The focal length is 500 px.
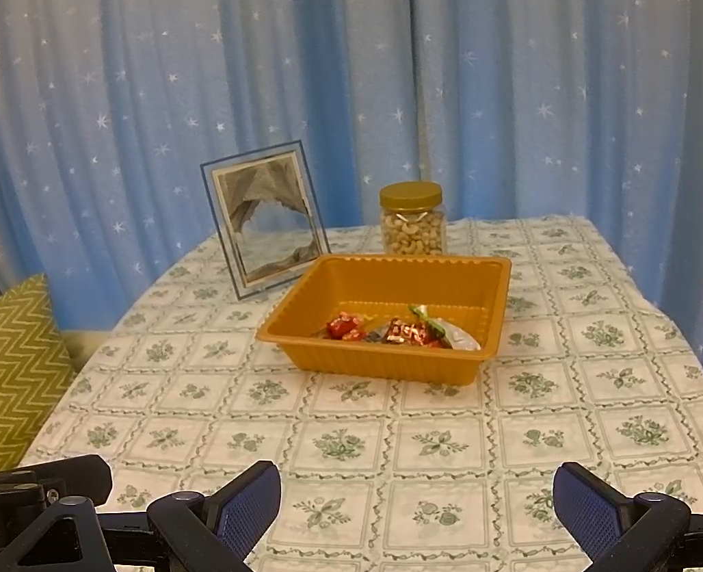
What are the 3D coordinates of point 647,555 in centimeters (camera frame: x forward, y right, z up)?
(6.0, 4.4, -4.0)

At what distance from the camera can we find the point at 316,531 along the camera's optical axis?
0.398 metres

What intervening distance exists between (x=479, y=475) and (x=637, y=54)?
920 mm

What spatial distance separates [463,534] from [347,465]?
13.7 centimetres

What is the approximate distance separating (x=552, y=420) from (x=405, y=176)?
65.2 centimetres

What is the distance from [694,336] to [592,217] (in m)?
0.395

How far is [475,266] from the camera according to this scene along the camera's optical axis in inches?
25.92

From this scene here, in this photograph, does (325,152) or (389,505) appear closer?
(389,505)

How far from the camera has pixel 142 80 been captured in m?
1.020

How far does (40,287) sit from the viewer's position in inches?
43.54

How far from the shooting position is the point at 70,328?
1.350m

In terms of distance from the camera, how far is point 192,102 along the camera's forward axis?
103.1cm

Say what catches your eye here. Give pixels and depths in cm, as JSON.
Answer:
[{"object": "orange tray", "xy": [385, 367], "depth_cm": 56.0}, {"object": "red snack wrappers", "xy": [412, 330], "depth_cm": 59.9}]

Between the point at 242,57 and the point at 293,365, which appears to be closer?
the point at 293,365

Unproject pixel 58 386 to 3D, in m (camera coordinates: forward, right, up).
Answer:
(1.063, -0.707, -0.215)

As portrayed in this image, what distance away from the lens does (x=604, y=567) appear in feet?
0.194

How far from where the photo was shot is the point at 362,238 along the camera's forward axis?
996 millimetres
